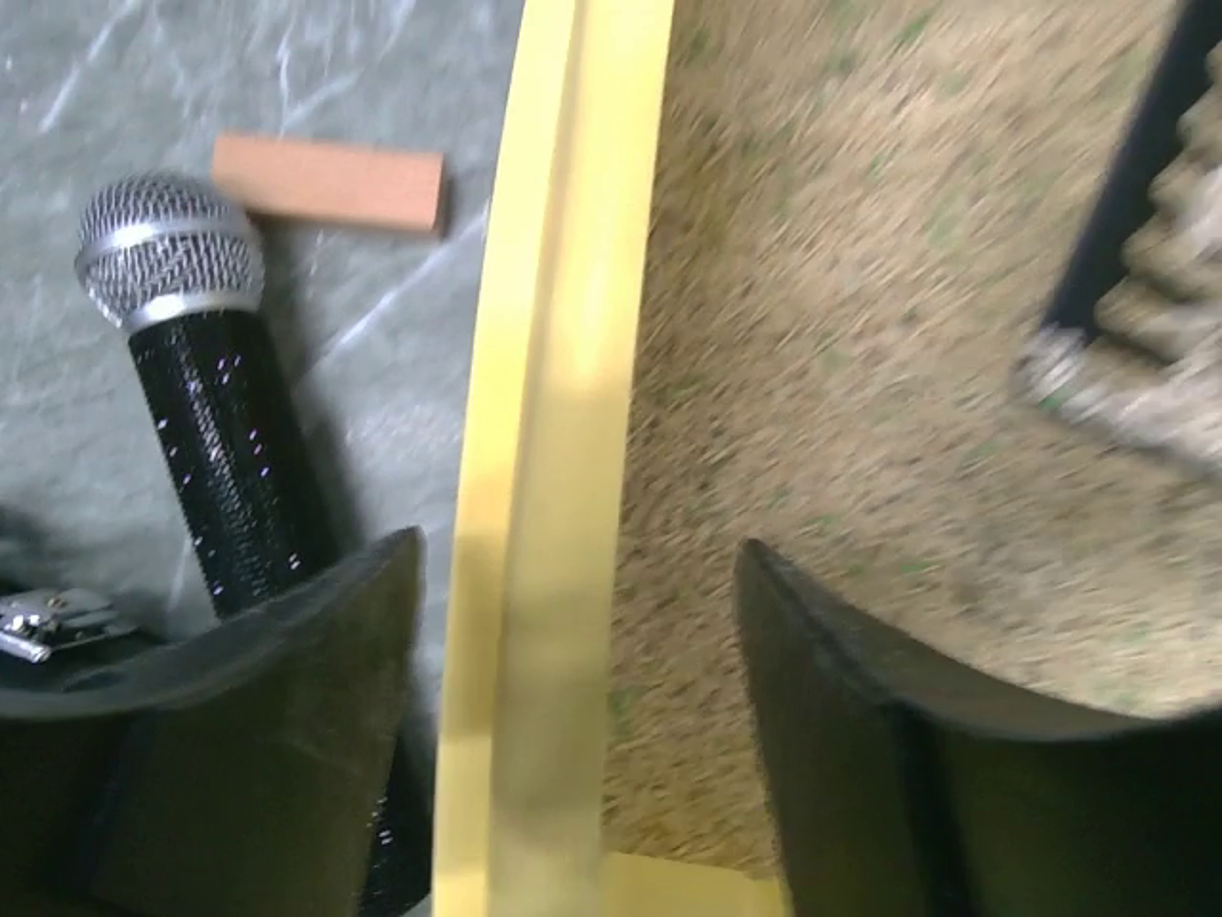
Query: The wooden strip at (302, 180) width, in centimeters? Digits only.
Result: 2.5
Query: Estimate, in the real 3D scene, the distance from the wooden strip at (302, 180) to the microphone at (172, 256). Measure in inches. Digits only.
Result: 2.1
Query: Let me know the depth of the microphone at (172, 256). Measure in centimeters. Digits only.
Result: 20.8
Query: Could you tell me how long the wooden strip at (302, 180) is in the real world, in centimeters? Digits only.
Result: 7.5
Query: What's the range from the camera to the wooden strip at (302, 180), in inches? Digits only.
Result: 9.6
